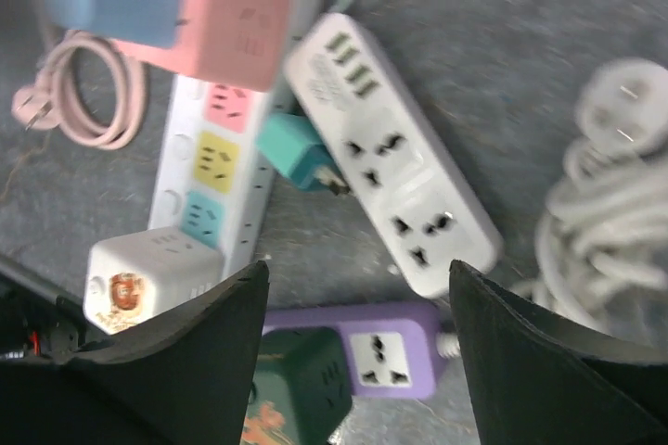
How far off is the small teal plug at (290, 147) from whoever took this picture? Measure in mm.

226 millimetres

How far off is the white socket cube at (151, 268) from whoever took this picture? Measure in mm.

229 millimetres

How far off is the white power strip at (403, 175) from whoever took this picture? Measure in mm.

209 millimetres

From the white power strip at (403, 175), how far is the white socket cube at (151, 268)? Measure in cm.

15.2 centimetres

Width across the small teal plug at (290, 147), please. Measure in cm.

3.0 centimetres

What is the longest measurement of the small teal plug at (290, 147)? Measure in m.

0.059 metres

